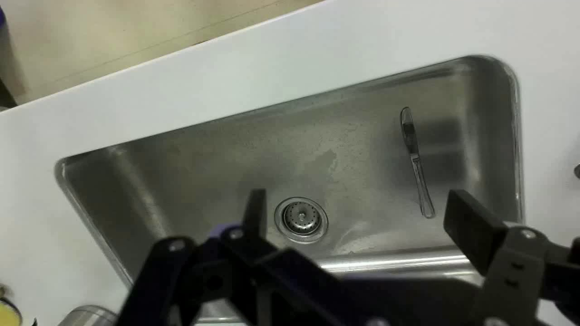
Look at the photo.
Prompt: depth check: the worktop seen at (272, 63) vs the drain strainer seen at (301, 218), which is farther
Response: The drain strainer.

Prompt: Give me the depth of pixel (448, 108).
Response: About 55.6 cm.

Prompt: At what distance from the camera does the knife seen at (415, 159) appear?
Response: About 60.8 cm.

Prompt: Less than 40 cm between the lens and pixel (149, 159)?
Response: Nope.

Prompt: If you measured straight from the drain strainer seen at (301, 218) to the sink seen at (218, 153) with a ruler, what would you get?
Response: About 22.7 cm.

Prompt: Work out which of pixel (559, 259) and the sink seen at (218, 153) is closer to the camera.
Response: Pixel (559, 259).

